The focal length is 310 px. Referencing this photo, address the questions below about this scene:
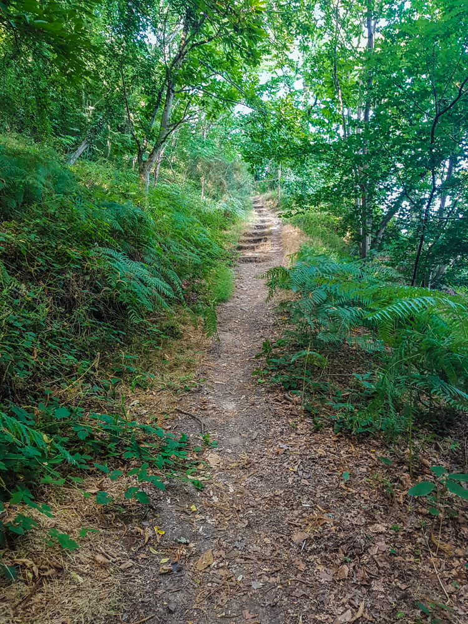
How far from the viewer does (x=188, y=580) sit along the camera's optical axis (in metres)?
1.70

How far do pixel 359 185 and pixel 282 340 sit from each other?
313 centimetres

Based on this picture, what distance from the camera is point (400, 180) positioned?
4730mm

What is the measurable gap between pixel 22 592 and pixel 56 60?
159 inches

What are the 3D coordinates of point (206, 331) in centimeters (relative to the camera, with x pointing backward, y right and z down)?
(-473, -42, 30)

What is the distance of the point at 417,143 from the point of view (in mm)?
4461

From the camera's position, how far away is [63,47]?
9.32 ft

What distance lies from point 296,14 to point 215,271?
5.45 metres

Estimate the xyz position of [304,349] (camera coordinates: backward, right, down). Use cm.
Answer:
(-397, 89, 47)

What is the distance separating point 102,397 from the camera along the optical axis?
2734mm

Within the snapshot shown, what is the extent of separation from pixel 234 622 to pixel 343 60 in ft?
29.6

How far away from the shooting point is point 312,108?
8508 mm

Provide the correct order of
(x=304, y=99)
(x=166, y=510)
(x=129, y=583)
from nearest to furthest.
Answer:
(x=129, y=583) → (x=166, y=510) → (x=304, y=99)

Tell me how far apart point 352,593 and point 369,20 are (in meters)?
9.41

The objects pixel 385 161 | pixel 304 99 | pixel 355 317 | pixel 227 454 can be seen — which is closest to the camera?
pixel 227 454

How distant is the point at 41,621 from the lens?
129 centimetres

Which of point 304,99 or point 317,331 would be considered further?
point 304,99

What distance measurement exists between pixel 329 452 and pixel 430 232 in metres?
3.89

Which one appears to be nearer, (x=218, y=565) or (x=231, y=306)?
(x=218, y=565)

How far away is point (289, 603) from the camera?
1.60 meters

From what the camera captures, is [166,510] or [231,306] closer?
[166,510]

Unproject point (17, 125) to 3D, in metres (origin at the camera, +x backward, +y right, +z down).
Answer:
(-6.13, -4.25, -3.66)

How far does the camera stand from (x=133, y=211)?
4582 millimetres
